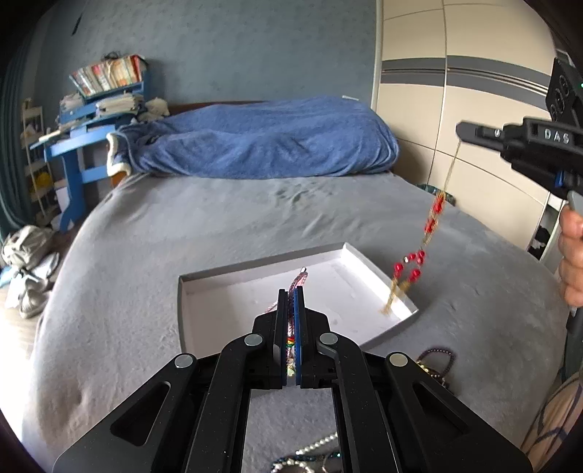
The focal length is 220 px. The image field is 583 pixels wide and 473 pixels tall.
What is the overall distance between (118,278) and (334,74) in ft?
6.665

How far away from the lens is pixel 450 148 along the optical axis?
1.139m

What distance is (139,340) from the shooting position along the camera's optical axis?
0.226 metres

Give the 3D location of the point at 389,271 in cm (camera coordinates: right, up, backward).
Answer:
(18.6, -6.0, -39.7)

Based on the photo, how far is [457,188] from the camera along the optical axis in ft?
3.797

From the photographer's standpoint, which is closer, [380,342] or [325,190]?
[380,342]

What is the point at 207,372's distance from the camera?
0.066 metres

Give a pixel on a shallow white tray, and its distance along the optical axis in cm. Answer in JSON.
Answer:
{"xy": [226, 295], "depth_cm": 32.1}

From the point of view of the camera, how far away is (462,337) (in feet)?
0.830

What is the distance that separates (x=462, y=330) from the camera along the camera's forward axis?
0.865ft

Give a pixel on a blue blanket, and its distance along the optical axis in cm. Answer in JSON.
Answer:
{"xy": [262, 142], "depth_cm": 89.8}

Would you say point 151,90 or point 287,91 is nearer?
point 151,90

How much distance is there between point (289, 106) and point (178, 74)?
93.0 cm

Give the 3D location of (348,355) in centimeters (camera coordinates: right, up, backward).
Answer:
(1.9, -3.9, -6.8)

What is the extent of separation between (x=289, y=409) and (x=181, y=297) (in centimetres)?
19.9

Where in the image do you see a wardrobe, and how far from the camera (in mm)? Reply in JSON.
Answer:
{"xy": [456, 91], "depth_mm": 932}

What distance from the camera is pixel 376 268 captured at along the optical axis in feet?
1.129

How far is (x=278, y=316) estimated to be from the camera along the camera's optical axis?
94mm

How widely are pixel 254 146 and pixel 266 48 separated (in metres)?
1.129

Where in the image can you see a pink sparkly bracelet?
[297, 282]
